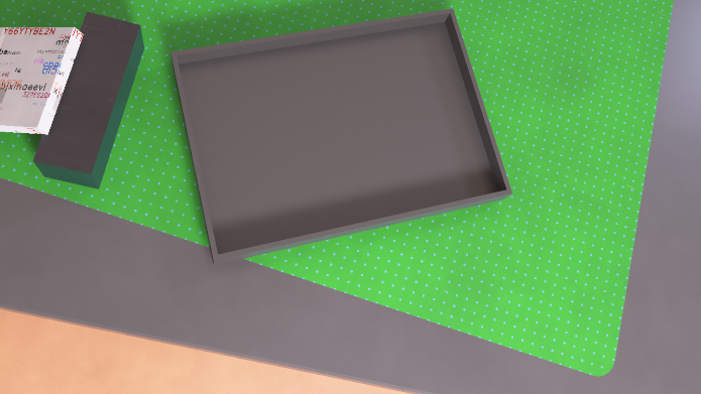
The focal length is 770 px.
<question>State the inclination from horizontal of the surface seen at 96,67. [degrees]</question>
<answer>0</answer>
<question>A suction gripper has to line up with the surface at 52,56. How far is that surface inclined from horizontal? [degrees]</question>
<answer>29</answer>
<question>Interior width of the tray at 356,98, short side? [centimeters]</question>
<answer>15.2</answer>
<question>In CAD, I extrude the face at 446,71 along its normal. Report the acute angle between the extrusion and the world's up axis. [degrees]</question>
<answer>0</answer>
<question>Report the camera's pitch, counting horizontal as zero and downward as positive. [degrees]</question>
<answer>73</answer>
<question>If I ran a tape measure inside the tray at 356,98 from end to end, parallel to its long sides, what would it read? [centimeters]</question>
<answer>22.1</answer>
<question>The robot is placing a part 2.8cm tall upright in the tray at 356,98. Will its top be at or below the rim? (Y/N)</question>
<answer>N</answer>
